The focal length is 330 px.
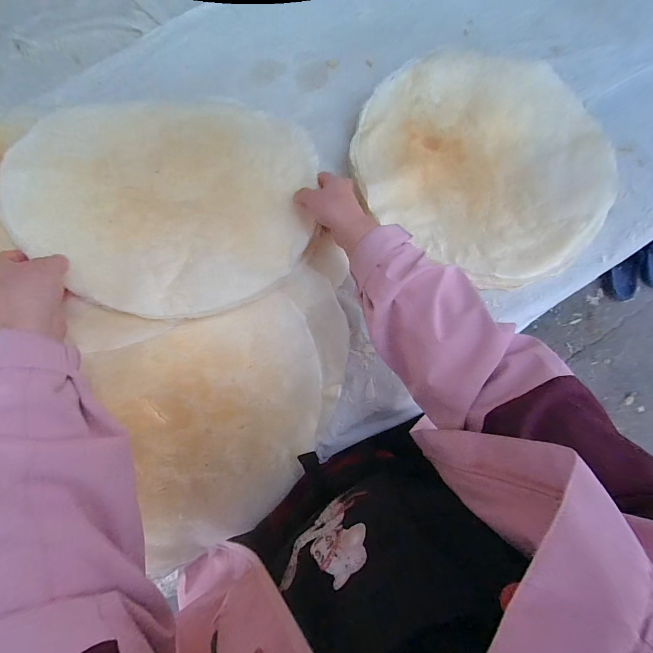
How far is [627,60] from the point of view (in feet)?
1.817

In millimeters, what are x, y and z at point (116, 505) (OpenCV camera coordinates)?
(-157, 133, 248)

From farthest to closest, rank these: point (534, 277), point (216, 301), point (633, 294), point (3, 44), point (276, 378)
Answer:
point (633, 294), point (3, 44), point (534, 277), point (276, 378), point (216, 301)

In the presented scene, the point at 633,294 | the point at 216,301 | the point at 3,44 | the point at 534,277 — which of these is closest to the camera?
the point at 216,301

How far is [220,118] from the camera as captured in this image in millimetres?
497

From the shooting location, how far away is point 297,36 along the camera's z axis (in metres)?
0.563

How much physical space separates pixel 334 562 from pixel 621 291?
1548 millimetres

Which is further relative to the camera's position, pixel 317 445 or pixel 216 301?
pixel 317 445

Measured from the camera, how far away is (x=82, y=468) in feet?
0.772

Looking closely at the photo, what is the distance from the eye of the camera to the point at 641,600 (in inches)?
4.64

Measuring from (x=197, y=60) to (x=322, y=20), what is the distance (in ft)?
0.735

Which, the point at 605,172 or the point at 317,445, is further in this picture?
the point at 605,172

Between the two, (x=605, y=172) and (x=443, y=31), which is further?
(x=443, y=31)

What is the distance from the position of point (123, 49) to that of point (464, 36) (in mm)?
582

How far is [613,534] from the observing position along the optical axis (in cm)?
13.3

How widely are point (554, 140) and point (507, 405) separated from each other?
1.526 feet

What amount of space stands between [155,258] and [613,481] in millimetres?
446

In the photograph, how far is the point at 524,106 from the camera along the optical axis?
19.66 inches

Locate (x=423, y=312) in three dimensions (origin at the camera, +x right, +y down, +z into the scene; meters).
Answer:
(0.089, -0.013, 0.305)

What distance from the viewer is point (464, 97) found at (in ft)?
1.638

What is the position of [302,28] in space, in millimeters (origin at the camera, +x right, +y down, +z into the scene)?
(-41, -508, 567)

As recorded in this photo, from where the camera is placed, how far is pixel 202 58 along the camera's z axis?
1.779 ft

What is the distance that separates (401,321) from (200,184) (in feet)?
1.083
